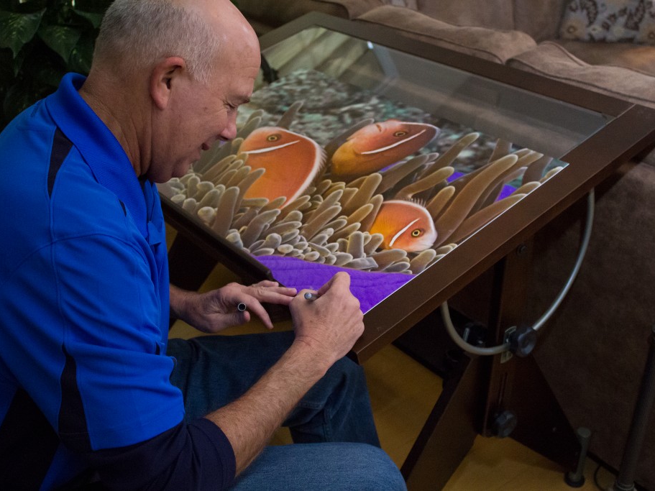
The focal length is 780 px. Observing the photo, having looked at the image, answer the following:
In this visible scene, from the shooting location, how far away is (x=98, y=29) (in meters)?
2.14

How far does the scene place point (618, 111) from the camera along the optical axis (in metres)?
1.54

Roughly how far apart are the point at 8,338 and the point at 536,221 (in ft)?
2.70

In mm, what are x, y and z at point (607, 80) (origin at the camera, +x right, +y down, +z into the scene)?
(611, -359, 1688)

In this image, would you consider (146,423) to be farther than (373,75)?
No

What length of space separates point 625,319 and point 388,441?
684mm

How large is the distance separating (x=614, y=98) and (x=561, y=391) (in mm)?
772

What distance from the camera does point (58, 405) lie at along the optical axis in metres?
0.93

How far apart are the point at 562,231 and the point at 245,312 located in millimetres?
834

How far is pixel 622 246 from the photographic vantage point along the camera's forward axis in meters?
1.66

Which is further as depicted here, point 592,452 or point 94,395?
point 592,452

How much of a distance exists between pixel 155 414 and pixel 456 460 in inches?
38.3

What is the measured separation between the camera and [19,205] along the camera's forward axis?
3.15 feet

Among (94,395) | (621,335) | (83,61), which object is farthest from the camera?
(83,61)

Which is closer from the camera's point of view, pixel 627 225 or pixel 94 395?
pixel 94 395

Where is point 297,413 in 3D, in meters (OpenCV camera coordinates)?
(-0.06, 0.31, 1.45)

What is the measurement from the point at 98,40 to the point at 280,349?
665 millimetres

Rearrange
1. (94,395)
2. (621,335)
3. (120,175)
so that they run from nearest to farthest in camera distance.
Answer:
1. (94,395)
2. (120,175)
3. (621,335)

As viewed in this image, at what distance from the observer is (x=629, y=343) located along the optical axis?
1.74 meters

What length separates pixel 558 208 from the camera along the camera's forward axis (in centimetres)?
133

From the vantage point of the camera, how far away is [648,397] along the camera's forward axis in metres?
1.58

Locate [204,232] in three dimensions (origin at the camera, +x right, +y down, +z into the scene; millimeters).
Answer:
(-231, -24, 1460)

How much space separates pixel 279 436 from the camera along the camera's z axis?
2.07 meters
